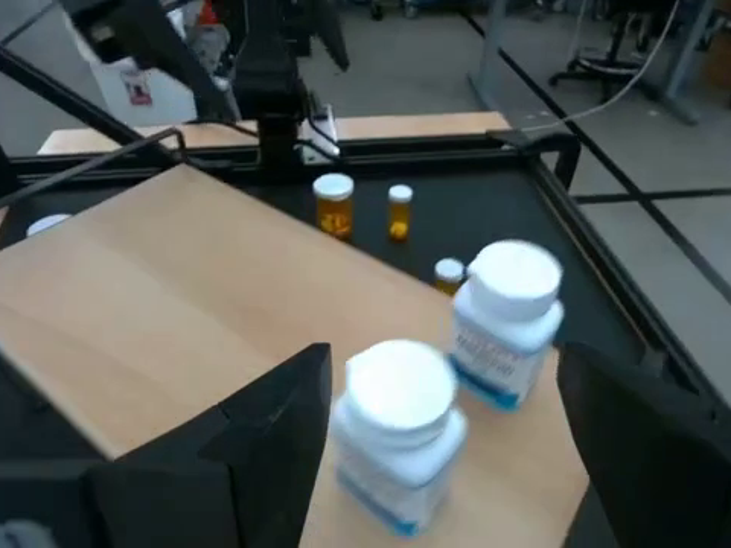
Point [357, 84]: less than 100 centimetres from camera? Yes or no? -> No.
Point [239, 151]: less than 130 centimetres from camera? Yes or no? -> Yes.
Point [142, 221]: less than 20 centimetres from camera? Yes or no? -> No.
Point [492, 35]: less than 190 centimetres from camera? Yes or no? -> No.
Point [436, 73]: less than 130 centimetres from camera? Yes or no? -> No.
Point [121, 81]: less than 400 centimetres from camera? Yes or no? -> Yes.
